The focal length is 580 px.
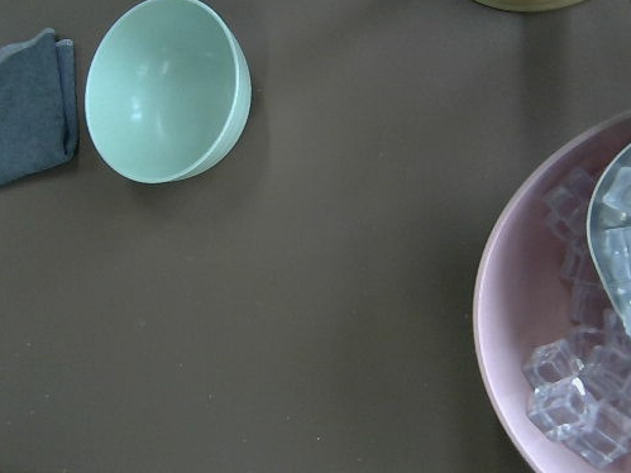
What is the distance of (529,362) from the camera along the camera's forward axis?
316mm

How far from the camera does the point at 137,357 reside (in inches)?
18.75

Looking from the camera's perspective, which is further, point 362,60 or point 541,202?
point 362,60

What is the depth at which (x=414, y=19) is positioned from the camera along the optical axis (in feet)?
1.303

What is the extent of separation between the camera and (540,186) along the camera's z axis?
282mm

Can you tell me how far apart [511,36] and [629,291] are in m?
0.189

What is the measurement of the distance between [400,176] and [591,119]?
119 millimetres

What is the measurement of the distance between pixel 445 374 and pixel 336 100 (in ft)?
0.662

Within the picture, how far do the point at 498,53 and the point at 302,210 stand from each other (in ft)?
0.548

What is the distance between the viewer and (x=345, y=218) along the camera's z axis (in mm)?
411

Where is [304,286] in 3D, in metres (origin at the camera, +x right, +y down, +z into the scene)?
(-0.008, 0.036, 0.421)

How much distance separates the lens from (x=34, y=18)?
541mm

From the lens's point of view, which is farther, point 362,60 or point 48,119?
point 48,119

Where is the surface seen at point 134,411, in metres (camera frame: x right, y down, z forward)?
(-0.147, 0.143, 0.474)

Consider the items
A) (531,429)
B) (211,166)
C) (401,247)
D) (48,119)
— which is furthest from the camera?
(48,119)

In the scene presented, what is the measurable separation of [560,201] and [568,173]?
16 millimetres

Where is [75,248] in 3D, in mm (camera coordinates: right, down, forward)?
(-211, 11, 508)

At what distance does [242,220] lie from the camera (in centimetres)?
44.3

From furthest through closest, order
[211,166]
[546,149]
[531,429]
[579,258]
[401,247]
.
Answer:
[211,166] → [401,247] → [546,149] → [579,258] → [531,429]

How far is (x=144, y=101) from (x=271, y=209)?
0.450ft

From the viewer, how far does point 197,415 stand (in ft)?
1.479

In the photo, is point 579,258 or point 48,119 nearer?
point 579,258

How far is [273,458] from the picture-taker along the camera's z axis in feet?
1.393
